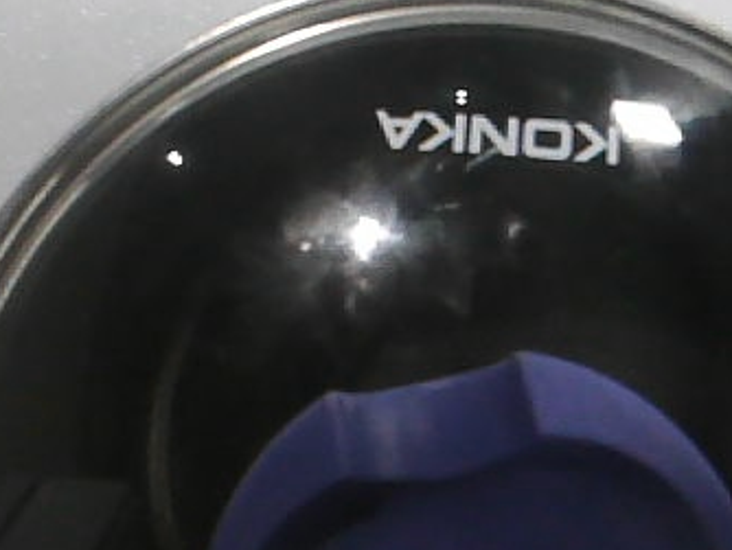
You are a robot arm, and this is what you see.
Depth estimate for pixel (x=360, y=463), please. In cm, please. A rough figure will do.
Roughly 11 cm.

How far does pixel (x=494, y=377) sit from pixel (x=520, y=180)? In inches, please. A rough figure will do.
approx 2 in

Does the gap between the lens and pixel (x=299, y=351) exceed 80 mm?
Yes

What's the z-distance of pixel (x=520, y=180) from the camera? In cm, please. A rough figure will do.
Depth: 16 cm.

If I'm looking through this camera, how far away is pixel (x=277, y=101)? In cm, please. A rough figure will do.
Roughly 17 cm from the viewpoint.

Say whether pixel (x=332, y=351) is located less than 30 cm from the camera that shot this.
Yes

